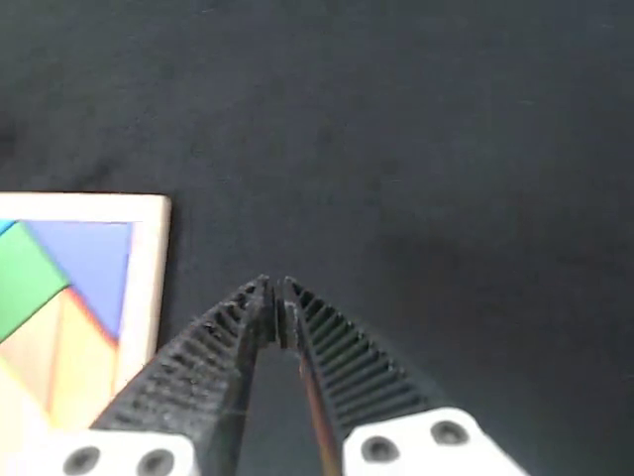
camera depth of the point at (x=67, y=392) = 18.2 cm.
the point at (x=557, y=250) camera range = 18.6 cm.
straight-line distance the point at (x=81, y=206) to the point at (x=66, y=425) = 8.9 cm.
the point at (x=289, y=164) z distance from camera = 19.7 cm.
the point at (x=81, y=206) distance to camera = 19.2 cm.
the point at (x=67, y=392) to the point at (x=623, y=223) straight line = 23.7 cm.
